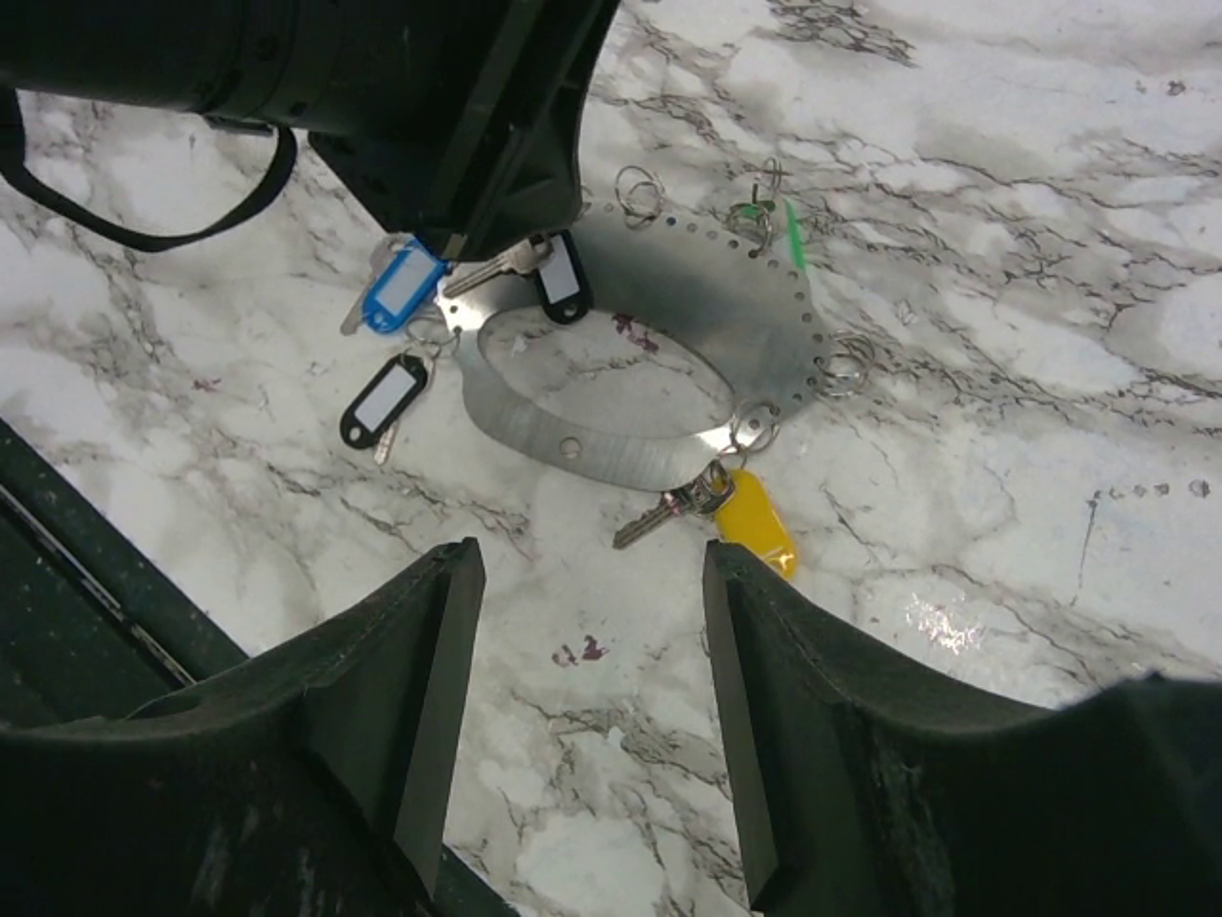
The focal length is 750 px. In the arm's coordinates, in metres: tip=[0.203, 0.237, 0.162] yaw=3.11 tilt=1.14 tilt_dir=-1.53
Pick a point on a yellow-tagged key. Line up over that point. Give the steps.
Yellow-tagged key: at (749, 520)
Spot straight below the gripper: (667, 614)
Gap right in the image ≈ 0.033 m
Gap up in the image ≈ 0.035 m
Image right, in the arm's axes = (cos(yaw), sin(yaw)) = (cos(3.11), sin(3.11)) = (-1.000, 0.032)
Image up, in the arm's axes = (-sin(yaw), cos(yaw)) = (-0.032, -1.000)
Move = gap right × image right + gap up × image up = 0.033 × (-1.000, 0.032) + 0.035 × (-0.032, -1.000) = (-0.034, -0.034) m
Target = tip + move = (0.203, 0.237) + (-0.034, -0.034) = (0.169, 0.203) m
Distance to move = √((-0.034)² + (-0.034)²) = 0.048 m
Already lined up (within 0.02 m)? 0.048 ≥ 0.02, so no
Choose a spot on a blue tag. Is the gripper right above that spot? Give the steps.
Blue tag: at (413, 276)
Spot straight below the gripper: (667, 614)
Gap right in the image ≈ -0.109 m
Gap up in the image ≈ 0.153 m
Image right, in the arm's axes = (cos(yaw), sin(yaw)) = (cos(3.11), sin(3.11)) = (-1.000, 0.032)
Image up, in the arm's axes = (-sin(yaw), cos(yaw)) = (-0.032, -1.000)
Move = gap right × image right + gap up × image up = -0.109 × (-1.000, 0.032) + 0.153 × (-0.032, -1.000) = (0.104, -0.156) m
Target = tip + move = (0.203, 0.237) + (0.104, -0.156) = (0.307, 0.081) m
Distance to move = √(0.104² + (-0.156)²) = 0.187 m
Lined up (within 0.02 m)? 0.187 ≥ 0.02, so no
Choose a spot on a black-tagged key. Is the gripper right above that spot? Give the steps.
Black-tagged key: at (401, 381)
Spot straight below the gripper: (667, 614)
Gap right in the image ≈ -0.113 m
Gap up in the image ≈ 0.104 m
Image right, in the arm's axes = (cos(yaw), sin(yaw)) = (cos(3.11), sin(3.11)) = (-1.000, 0.032)
Image up, in the arm's axes = (-sin(yaw), cos(yaw)) = (-0.032, -1.000)
Move = gap right × image right + gap up × image up = -0.113 × (-1.000, 0.032) + 0.104 × (-0.032, -1.000) = (0.110, -0.108) m
Target = tip + move = (0.203, 0.237) + (0.110, -0.108) = (0.313, 0.129) m
Distance to move = √(0.110² + (-0.108)²) = 0.154 m
Lined up (within 0.02 m)? 0.154 ≥ 0.02, so no
